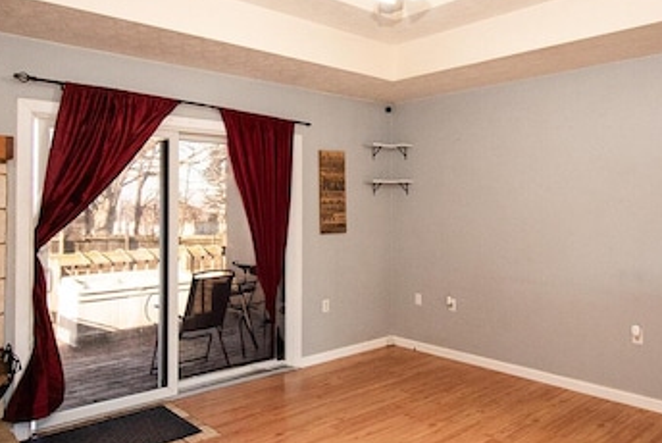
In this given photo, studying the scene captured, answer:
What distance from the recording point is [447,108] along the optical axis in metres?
5.16

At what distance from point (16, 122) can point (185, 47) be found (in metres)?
1.17

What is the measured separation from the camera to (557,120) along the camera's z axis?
4.29 m

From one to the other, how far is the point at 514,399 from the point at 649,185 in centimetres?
190

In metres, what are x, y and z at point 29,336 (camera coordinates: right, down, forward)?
(-1.93, 0.73, 3.68)

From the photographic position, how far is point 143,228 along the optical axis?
14.8 feet

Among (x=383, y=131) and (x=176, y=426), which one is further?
(x=383, y=131)

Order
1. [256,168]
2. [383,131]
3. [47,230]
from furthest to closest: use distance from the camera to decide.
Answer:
[383,131]
[256,168]
[47,230]

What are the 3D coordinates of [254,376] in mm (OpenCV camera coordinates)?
(-636, 1322, 4755)

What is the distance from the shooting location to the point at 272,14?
3.84 m

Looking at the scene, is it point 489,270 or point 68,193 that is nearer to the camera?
point 68,193

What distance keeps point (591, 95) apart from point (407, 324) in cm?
289

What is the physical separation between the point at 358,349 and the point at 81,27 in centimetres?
372

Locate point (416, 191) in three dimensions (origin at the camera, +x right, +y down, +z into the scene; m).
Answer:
(0.90, -0.32, 5.48)

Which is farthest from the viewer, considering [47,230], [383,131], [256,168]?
[383,131]

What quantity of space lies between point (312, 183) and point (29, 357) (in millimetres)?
2596

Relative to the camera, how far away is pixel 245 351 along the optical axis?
5.42m

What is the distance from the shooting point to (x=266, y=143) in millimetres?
4709

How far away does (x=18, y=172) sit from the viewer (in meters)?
3.62

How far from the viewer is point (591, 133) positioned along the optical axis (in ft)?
13.4

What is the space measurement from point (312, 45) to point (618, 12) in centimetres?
214

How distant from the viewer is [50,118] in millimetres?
3745
